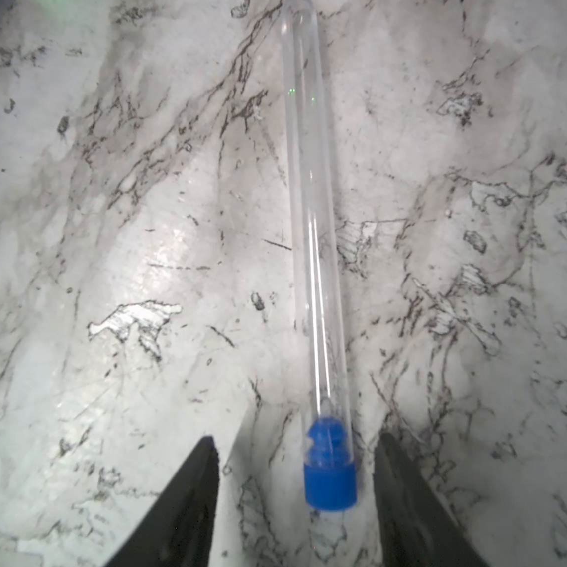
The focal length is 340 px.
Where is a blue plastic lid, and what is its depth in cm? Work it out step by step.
Position in the image: (329, 464)
Edges: (304, 465), (354, 463)
Apparent size = √((354 − 304)² + (465 − 463)²) = 50 px
Real size ≈ 1.5 cm
Depth = focal length × real size ÷ apparent size = 340 × 1.5 ÷ 50 = 10.2 cm
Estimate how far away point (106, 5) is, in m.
0.133
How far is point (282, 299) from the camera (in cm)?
11.5
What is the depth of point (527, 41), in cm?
13.2
